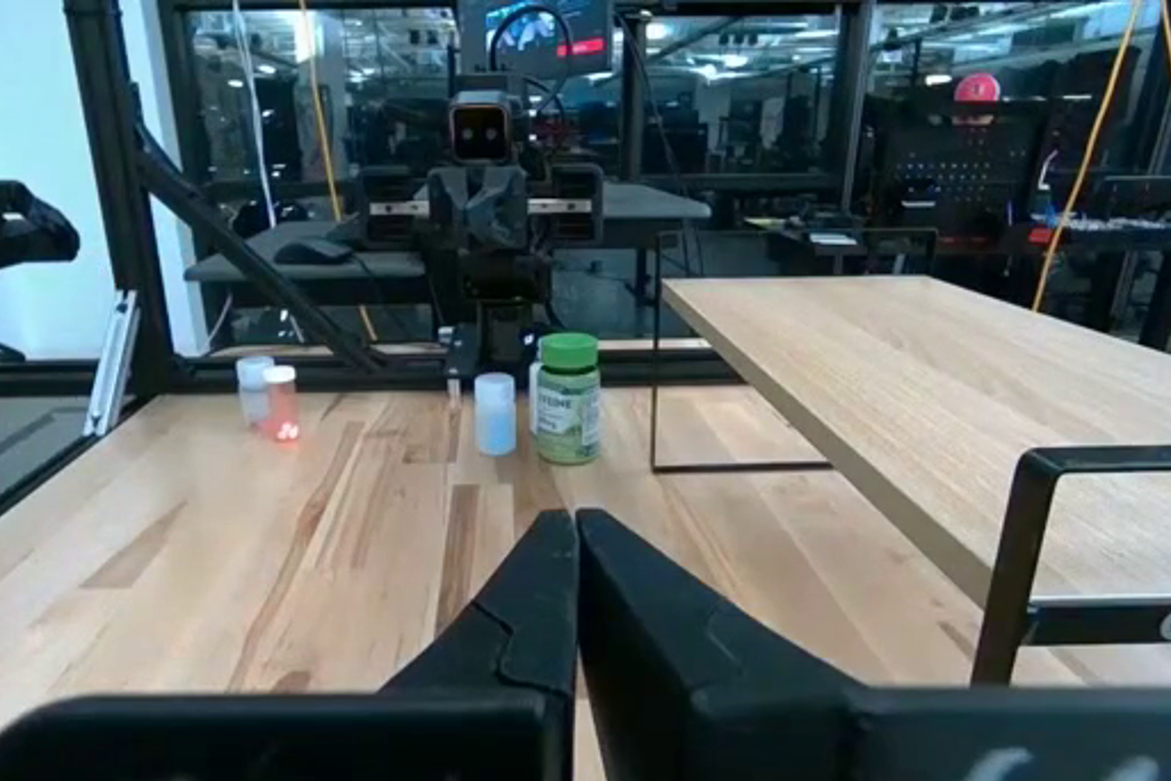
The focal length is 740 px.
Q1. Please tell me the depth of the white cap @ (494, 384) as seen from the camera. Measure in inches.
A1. 23.1 in.

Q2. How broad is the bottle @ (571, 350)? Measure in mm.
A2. 47 mm.

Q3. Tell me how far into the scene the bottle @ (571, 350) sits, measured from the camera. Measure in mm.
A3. 551 mm.

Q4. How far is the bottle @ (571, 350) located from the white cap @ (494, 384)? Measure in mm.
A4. 73 mm.

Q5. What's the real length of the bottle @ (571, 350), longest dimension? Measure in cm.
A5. 9.9 cm.

